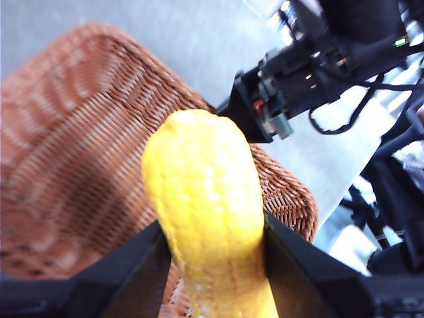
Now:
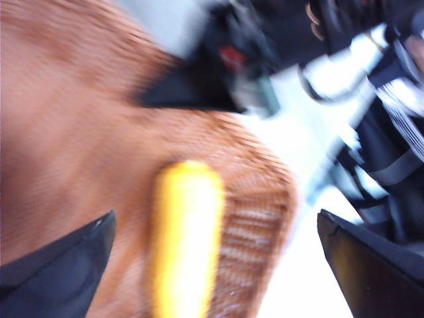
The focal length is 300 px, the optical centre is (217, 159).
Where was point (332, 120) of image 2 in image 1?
[343, 164]
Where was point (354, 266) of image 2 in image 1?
on the gripper
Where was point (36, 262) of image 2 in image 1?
on the gripper
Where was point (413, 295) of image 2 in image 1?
on the gripper
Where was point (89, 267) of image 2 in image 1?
on the gripper
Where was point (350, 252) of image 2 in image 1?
on the gripper
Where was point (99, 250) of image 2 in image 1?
on the gripper
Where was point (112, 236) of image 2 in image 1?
on the gripper
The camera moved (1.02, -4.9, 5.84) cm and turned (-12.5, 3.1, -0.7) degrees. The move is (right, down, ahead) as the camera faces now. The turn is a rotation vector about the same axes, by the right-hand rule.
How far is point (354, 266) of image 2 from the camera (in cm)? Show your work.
In image 1: it moves with the camera, so can't triangulate
Depth by eye ~ 10.0 cm
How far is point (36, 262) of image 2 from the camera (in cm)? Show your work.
In image 1: it moves with the camera, so can't triangulate
Depth by eye ~ 8.7 cm
